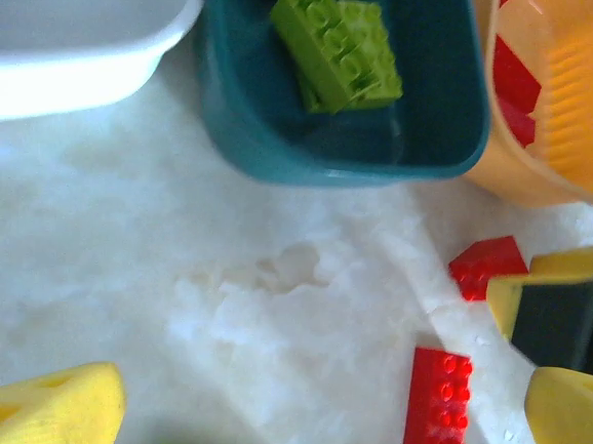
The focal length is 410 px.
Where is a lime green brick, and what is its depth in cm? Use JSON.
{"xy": [306, 15], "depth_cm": 21.1}
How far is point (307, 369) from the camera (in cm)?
22.5
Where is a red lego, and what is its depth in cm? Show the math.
Location: (436, 419)
Endpoints: (408, 402), (466, 407)
Span in pixels = sqrt((466 - 408)^2 + (407 - 402)^2) = 58 px
True span ≈ 3.5 cm
Depth = focal length * true span / span in pixels = 410 * 3.5 / 58 = 24.7 cm
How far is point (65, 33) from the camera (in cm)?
18.6
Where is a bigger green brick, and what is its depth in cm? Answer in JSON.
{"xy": [361, 15], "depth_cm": 25.4}
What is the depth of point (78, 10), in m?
0.190
